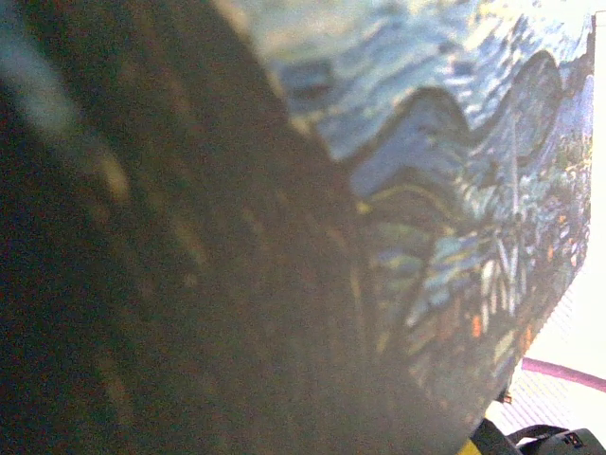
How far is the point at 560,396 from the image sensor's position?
0.502 m

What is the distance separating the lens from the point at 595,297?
20.51 inches

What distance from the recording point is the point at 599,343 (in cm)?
51.3

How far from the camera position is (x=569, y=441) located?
20.7cm

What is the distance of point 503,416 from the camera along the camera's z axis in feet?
1.717

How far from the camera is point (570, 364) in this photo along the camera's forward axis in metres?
0.521
